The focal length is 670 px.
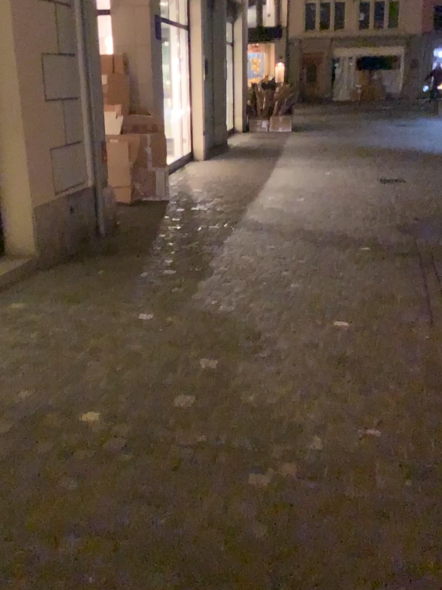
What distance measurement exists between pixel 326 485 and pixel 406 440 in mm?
484

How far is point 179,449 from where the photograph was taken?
2.66 metres

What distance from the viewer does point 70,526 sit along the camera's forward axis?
2.19m

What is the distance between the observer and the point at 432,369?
339cm

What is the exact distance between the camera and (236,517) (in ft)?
7.38

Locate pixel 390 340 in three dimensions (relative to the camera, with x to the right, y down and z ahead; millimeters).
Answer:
(936, 252, 3744)

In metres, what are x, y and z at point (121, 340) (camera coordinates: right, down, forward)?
(-0.55, 0.25, 3.71)

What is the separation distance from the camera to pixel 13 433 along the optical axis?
2738mm

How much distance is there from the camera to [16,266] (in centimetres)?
491

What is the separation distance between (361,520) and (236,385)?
3.55ft

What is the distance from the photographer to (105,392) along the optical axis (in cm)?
312

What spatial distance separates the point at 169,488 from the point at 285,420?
669mm

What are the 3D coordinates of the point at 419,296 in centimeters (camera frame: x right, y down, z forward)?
(132, 1, 452)

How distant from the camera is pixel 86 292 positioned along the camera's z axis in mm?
4496

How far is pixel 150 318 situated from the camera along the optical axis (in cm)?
405
